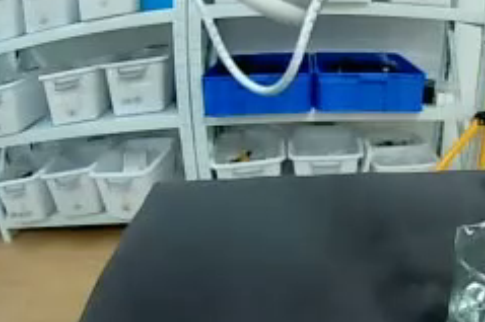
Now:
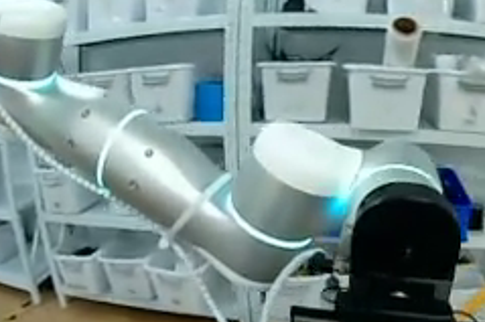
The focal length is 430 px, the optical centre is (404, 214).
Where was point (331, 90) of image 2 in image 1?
out of view
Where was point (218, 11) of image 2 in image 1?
out of view
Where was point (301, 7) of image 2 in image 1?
out of view
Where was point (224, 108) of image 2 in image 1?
out of view
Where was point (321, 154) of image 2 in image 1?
out of view
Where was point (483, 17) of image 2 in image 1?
out of view
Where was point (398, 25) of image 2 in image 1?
out of view
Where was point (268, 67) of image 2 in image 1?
out of view
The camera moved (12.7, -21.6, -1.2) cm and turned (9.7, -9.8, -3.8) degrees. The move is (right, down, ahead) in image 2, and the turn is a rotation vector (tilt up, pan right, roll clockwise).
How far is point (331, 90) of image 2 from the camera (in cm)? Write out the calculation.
In image 1: out of view, so can't triangulate
Depth ≈ 160.3 cm
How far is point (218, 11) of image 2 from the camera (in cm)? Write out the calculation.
In image 1: out of view, so can't triangulate
Depth ≈ 160.4 cm
